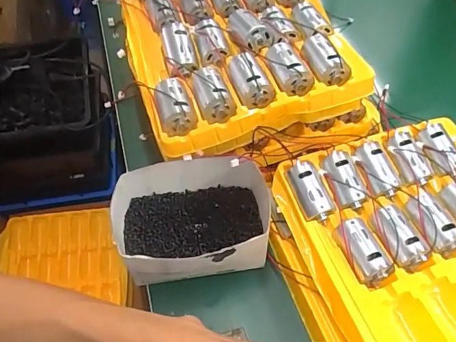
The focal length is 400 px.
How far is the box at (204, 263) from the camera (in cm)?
42.2
